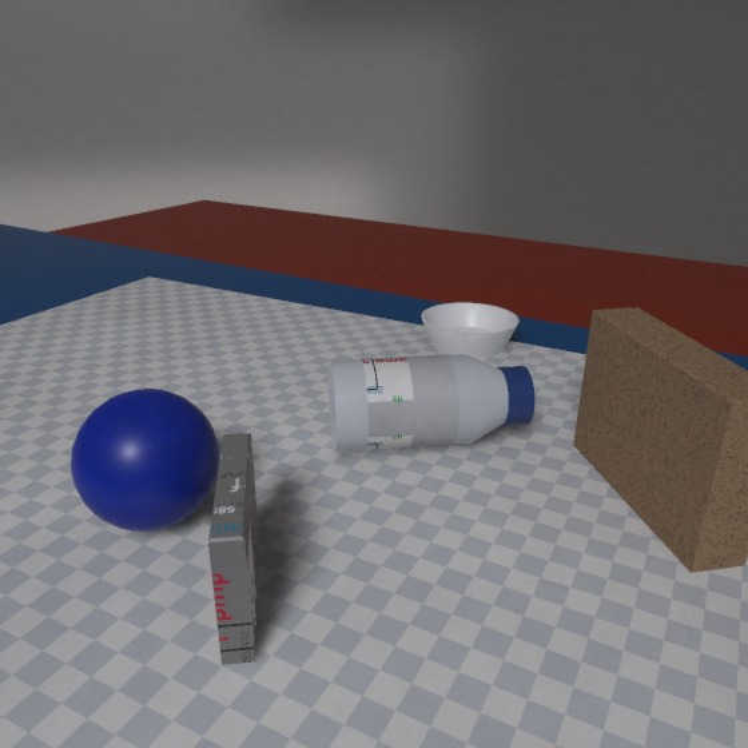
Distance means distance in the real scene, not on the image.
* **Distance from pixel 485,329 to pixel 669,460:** 24 centimeters
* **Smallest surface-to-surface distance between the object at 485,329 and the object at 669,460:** 11 centimeters
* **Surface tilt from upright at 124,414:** 67 deg
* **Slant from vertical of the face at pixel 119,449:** 39 deg
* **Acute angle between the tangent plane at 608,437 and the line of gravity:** 0 deg
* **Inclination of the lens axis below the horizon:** 24 deg
